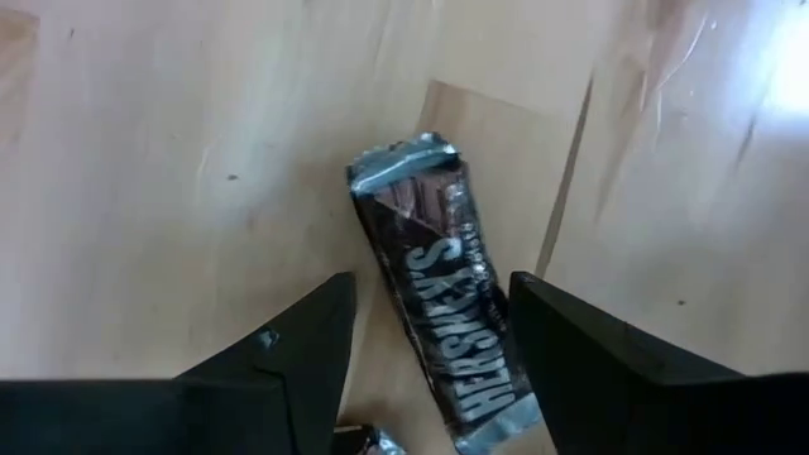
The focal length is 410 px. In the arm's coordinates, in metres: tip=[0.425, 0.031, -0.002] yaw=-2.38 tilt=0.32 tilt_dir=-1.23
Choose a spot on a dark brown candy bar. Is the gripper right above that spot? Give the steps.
Dark brown candy bar: at (443, 305)
Spot straight below the gripper: (441, 294)
Gap right in the image ≈ -0.001 m
Gap up in the image ≈ -0.001 m
Image right, in the arm's axes = (cos(yaw), sin(yaw)) = (cos(-2.38), sin(-2.38)) = (-0.724, -0.690)
Image up, in the arm's axes = (-sin(yaw), cos(yaw)) = (0.690, -0.724)
Move = gap right × image right + gap up × image up = -0.001 × (-0.724, -0.690) + (-0.001) × (0.690, -0.724) = (0.000, 0.001) m
New position = tip + move = (0.425, 0.031) + (0.000, 0.001) = (0.425, 0.032) m
Distance to move = √(0.000² + 0.001²) = 0.001 m
Lined up (within 0.02 m)? 0.001 < 0.02, so yes
